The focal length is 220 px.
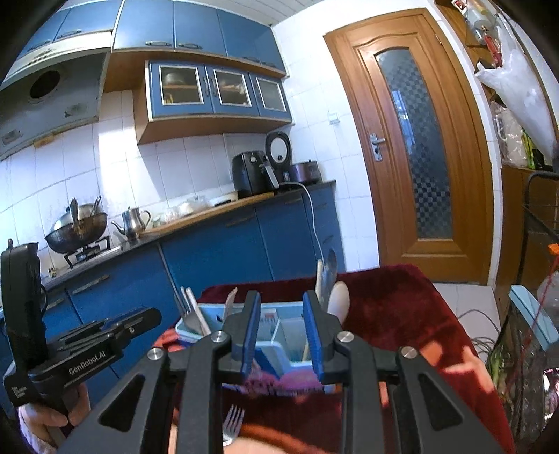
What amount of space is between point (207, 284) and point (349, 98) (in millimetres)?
1417

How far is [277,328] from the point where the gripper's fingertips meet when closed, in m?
0.130

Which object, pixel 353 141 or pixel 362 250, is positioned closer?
pixel 353 141

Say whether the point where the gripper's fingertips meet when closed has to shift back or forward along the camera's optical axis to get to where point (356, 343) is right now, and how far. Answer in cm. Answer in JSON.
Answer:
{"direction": "back", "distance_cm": 5.4}

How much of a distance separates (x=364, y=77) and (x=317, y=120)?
507 mm

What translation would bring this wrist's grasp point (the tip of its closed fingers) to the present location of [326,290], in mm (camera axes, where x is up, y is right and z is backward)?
(-14, 47, -88)

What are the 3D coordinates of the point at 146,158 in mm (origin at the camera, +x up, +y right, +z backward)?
(505, -795, -1027)

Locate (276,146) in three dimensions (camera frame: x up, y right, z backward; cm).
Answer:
(73.1, -2.7, -151.1)

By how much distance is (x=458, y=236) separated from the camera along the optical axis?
3.341 ft

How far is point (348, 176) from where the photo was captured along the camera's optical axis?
1427 mm

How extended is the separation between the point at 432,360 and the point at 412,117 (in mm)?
1342

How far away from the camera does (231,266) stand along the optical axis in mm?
889

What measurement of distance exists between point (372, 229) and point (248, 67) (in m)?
1.474

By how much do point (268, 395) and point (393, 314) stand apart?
23.9cm

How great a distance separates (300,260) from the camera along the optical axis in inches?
48.94

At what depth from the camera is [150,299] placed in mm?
627

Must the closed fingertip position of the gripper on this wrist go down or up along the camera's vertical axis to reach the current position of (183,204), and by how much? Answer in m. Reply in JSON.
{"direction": "up", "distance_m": 0.234}

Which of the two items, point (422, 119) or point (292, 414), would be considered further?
point (422, 119)

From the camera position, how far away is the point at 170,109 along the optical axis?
814 millimetres

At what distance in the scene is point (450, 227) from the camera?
1.045 metres

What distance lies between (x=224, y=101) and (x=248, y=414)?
4.522ft

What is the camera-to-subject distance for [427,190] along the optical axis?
1.081 metres

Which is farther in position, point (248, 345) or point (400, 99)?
point (400, 99)

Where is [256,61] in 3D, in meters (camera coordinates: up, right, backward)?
(1.281, -0.168, -1.104)

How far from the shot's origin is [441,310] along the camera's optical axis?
269 millimetres

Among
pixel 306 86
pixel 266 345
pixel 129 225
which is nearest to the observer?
pixel 266 345

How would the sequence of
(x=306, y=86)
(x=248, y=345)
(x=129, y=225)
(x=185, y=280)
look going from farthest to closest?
1. (x=306, y=86)
2. (x=129, y=225)
3. (x=185, y=280)
4. (x=248, y=345)
